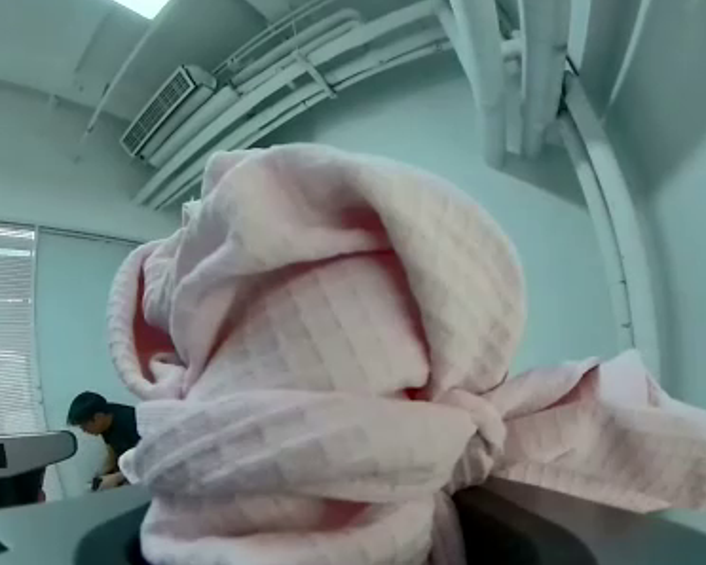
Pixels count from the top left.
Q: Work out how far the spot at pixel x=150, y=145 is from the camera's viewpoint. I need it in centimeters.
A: approx. 188.5 cm
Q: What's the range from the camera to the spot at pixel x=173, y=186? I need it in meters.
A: approx. 2.211 m
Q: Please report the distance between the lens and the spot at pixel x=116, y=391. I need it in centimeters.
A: approx. 172.4 cm
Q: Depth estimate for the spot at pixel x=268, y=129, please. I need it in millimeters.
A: approx. 1928 mm
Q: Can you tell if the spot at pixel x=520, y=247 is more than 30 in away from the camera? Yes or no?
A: yes
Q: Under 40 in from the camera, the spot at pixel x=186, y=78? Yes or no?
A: no
